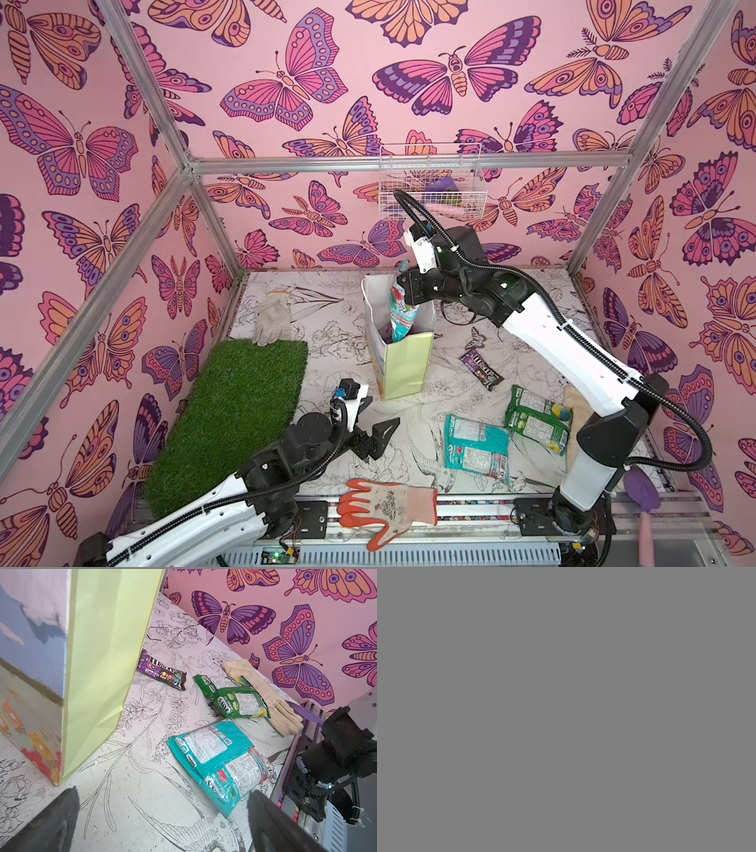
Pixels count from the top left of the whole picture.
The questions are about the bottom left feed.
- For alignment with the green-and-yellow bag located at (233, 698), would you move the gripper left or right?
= right
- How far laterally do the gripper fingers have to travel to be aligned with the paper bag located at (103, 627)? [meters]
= left: 0.043
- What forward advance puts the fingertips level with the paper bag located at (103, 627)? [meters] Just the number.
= 0.080
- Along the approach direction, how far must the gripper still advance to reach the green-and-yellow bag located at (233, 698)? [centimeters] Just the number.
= 30.4
